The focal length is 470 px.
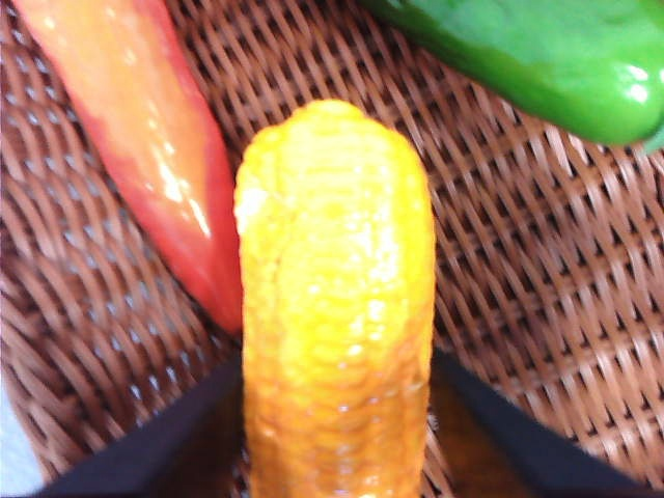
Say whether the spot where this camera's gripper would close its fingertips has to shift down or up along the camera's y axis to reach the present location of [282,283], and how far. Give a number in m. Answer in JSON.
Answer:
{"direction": "up", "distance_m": 0.023}

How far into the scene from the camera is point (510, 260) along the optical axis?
14.0 cm

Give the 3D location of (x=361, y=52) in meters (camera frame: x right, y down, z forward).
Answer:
(0.007, -0.061, 0.147)

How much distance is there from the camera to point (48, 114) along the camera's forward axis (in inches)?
5.06

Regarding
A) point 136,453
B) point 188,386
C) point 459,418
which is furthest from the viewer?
point 188,386

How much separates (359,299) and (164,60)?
0.082 m

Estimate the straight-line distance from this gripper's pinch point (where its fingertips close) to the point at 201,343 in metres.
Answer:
0.043

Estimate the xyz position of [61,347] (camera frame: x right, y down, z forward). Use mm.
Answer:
(-65, 23, 111)

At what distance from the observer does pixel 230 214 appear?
13.3 centimetres

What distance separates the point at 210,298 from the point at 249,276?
38 millimetres

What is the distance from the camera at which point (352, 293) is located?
0.093 m

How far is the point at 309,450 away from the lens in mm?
95

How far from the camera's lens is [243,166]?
0.104 m

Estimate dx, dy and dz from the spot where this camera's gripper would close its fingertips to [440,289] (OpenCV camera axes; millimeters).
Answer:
(30, -17, 20)

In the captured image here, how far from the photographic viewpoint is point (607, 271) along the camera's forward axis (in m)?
0.135

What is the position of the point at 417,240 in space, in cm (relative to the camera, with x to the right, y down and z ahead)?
(1.7, -0.2, 10.0)

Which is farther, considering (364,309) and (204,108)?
(204,108)

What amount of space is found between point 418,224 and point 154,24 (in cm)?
8.5

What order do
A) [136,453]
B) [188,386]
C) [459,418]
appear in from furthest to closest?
[188,386]
[459,418]
[136,453]

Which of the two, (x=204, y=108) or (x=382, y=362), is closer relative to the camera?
(x=382, y=362)

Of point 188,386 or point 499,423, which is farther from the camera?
point 188,386

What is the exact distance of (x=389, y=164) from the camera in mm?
98

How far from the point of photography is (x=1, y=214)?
11.2 cm

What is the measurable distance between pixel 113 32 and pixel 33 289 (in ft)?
0.215

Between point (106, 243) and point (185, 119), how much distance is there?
0.039 metres

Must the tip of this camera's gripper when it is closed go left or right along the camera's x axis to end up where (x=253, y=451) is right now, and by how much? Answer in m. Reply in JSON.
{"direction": "left", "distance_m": 0.020}
